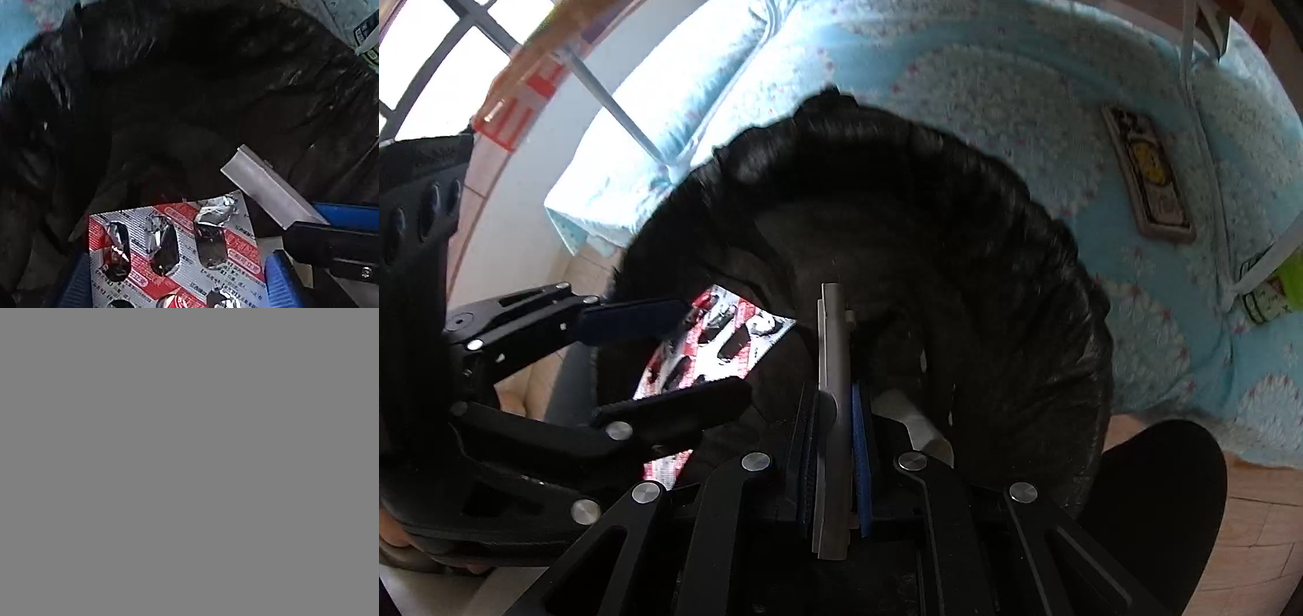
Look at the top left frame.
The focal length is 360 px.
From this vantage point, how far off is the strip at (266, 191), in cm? Roughly 14.2 centimetres from the viewpoint.
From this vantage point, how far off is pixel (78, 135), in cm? Roughly 13.2 centimetres from the viewpoint.
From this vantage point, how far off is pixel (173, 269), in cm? Roughly 11.7 centimetres from the viewpoint.
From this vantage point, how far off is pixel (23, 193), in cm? Roughly 11.7 centimetres from the viewpoint.
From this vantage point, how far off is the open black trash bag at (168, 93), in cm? Roughly 19.0 centimetres from the viewpoint.
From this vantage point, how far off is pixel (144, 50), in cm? Roughly 13.4 centimetres from the viewpoint.
